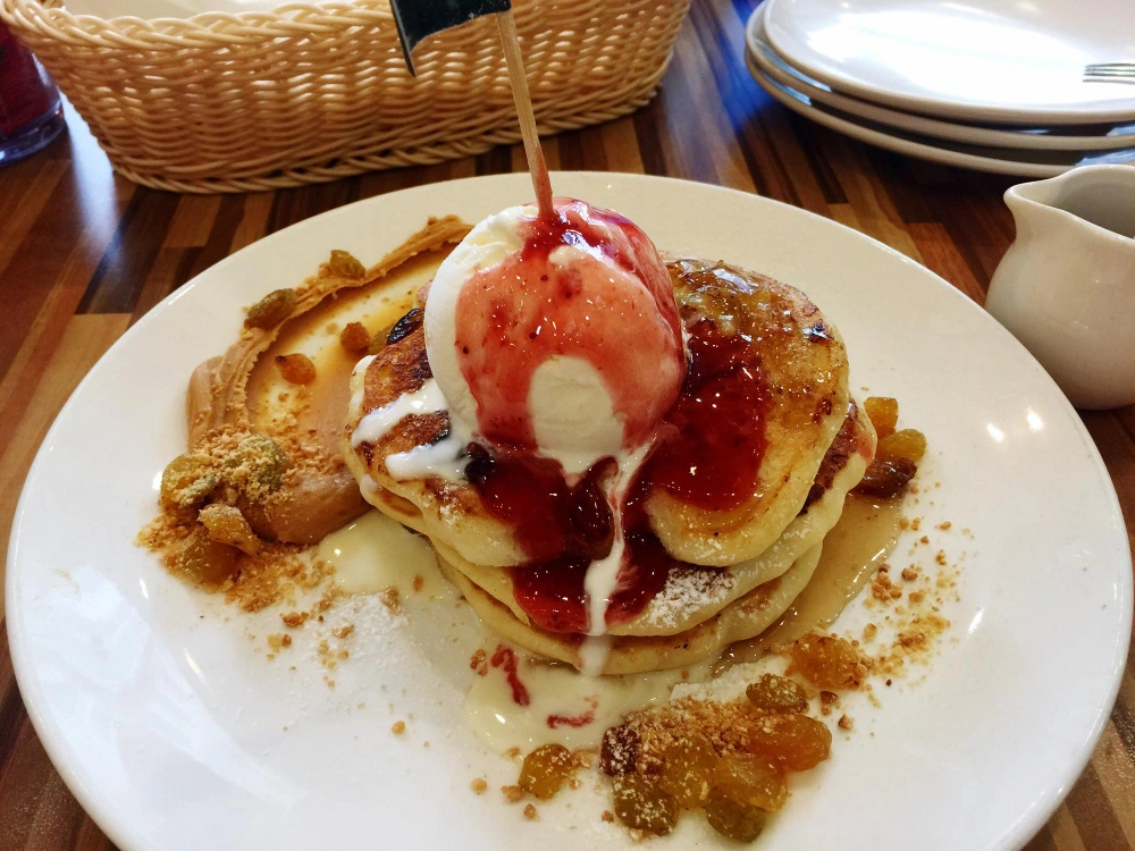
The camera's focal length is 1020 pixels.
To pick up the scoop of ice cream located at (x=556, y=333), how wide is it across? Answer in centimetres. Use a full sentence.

For the scoop of ice cream located at (x=556, y=333), the width is 5.5 centimetres.

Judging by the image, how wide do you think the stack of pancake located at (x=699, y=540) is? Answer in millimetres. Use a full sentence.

The real width of the stack of pancake located at (x=699, y=540) is roughly 111 millimetres.

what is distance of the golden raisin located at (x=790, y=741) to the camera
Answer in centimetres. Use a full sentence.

In this image, the depth of the golden raisin located at (x=790, y=741) is roughly 20.2 centimetres.

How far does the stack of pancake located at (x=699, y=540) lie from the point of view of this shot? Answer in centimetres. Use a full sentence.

From the viewpoint of this photo, the stack of pancake located at (x=699, y=540) is 21.2 centimetres away.

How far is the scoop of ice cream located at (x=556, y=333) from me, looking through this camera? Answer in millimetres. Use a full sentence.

In this image, the depth of the scoop of ice cream located at (x=556, y=333) is roughly 205 millimetres.

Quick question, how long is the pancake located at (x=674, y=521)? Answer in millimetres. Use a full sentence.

At full length, the pancake located at (x=674, y=521) measures close to 110 millimetres.

